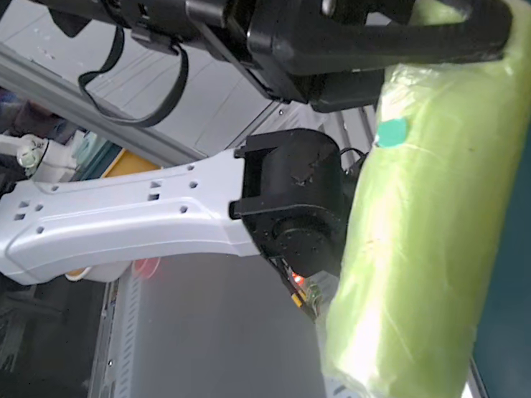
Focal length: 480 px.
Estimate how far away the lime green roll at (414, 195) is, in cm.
16.1
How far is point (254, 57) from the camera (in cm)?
16.1
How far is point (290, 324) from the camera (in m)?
0.470
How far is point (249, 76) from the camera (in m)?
0.177
